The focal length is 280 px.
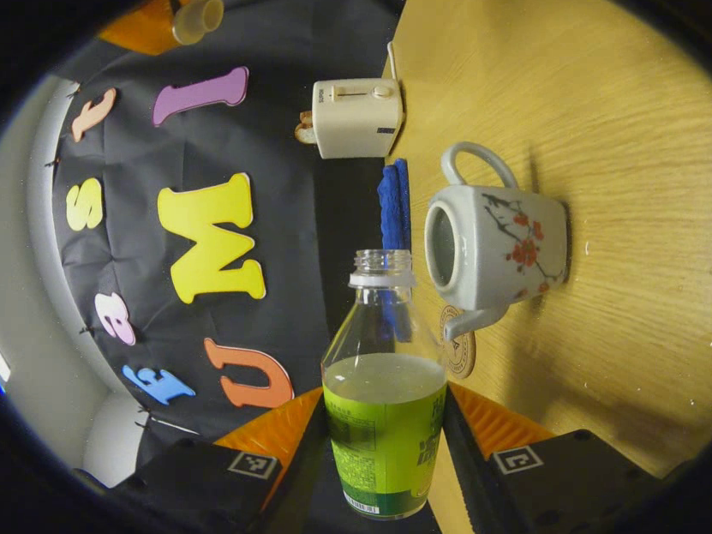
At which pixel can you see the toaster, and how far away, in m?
(357, 117), 0.371 m

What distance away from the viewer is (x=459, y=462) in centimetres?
7.1

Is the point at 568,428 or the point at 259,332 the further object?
the point at 259,332

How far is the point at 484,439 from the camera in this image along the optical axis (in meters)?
0.07

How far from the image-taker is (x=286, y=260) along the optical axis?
0.64 metres

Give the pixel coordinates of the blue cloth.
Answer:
(394, 205)

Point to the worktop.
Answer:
(604,132)

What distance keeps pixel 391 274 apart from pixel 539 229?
6.4 cm

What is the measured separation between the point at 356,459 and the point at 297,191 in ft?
1.95

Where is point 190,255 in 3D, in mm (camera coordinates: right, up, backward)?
(-442, 39, -635)

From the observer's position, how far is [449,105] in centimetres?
21.2

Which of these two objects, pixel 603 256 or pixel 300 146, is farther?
pixel 300 146

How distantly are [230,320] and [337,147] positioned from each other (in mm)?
562

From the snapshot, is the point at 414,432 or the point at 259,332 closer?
the point at 414,432

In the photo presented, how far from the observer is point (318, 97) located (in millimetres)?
355

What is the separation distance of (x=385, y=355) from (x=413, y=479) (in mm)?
81

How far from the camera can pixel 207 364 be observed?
735mm

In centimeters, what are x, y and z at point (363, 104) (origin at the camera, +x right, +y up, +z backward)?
(0.6, 29.1, -36.1)

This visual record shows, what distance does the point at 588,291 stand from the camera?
0.277 ft

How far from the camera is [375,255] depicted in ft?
0.36
